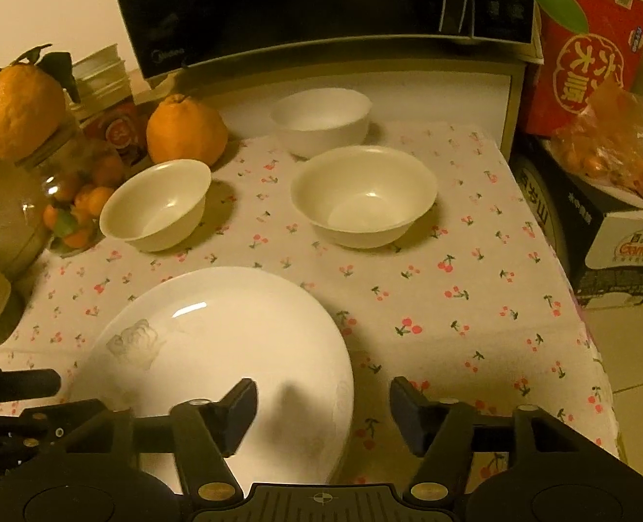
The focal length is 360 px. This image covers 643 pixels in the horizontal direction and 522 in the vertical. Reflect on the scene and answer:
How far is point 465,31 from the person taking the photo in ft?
1.030

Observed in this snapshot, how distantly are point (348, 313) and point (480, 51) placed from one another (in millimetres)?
389

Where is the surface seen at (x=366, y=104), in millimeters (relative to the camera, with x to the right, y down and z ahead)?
(49, -176, 378)

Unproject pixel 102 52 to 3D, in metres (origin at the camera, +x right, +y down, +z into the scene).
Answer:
(-0.257, -0.257, 0.323)

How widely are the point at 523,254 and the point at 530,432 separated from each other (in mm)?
232

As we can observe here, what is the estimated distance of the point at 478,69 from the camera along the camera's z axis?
0.389 meters

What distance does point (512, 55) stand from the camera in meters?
0.378

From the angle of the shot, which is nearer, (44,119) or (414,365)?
(414,365)

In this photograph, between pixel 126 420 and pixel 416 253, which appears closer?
pixel 126 420

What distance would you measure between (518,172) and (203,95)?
0.606m

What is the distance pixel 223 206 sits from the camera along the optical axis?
0.355 metres

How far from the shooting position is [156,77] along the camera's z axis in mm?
353

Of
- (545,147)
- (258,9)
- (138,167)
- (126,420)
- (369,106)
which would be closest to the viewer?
(126,420)

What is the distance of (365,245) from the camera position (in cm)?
27.5

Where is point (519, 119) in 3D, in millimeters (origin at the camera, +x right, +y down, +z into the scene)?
(359, -268, 561)

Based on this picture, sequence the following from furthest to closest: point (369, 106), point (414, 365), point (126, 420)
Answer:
point (369, 106) > point (414, 365) > point (126, 420)

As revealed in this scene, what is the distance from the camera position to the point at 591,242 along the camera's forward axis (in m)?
0.437

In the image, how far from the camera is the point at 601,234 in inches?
16.55

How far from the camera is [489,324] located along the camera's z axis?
22.8 centimetres

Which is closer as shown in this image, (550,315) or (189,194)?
(550,315)

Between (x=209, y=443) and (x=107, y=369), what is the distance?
18.3 centimetres

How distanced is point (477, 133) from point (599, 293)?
39.7cm

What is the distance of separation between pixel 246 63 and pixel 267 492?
0.471 m
